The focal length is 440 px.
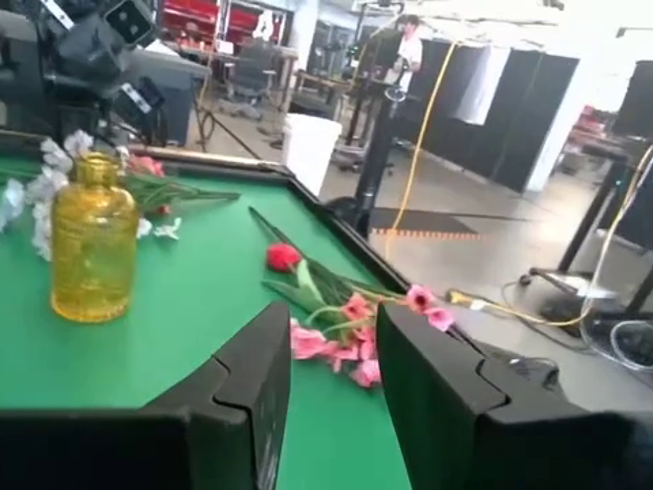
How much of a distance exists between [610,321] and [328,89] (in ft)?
12.441

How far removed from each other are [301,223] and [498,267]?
2824mm

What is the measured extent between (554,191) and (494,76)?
155.8 cm

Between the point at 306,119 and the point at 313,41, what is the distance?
2.050 metres

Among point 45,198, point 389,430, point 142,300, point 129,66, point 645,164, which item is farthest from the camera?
point 645,164

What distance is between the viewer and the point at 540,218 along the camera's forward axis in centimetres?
479.3

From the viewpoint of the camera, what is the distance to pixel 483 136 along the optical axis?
5.799 metres

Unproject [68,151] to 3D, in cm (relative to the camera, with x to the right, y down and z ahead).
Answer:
(-29.2, -10.5, 47.4)

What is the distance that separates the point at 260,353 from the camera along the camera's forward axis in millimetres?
79

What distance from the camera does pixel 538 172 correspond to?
17.915ft

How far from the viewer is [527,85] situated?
5.406 m

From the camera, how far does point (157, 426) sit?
0.036 m

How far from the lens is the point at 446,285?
2.711 meters

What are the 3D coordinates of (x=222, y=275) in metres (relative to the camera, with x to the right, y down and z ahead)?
(-0.110, 0.032, 0.457)

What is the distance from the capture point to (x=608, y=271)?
3.123m

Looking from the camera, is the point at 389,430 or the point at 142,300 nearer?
the point at 389,430

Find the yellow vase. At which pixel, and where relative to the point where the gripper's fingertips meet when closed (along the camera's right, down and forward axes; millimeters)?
(94,245), offset (-173, -19, 201)

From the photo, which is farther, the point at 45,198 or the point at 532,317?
the point at 532,317
